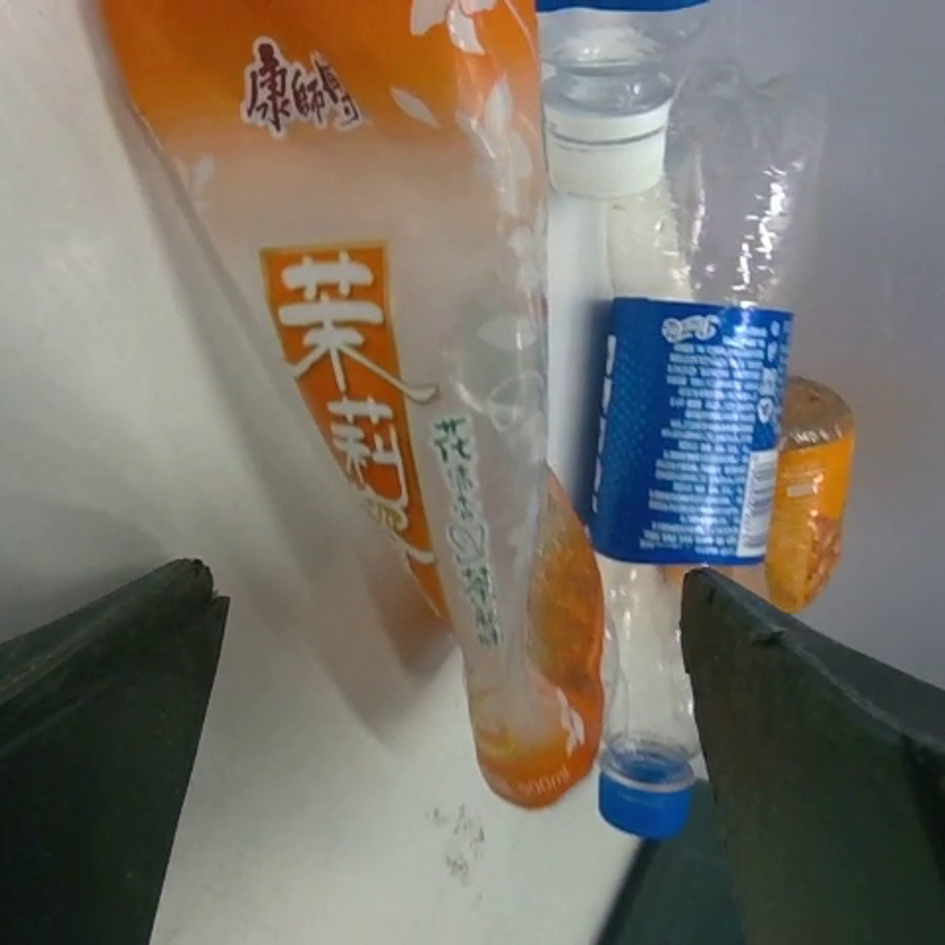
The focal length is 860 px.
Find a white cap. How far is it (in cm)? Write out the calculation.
Position in the image: (603, 146)
Opposite edges: (608, 116), (609, 198)
Span in pixels = √((609 − 608)² + (198 − 116)²) = 82 px
True span ≈ 2.0 cm
Distance = focal length × true span / span in pixels = 860 × 2.0 / 82 = 21.0 cm
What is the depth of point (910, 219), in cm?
25.8
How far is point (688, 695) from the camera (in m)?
0.29
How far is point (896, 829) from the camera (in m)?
0.07
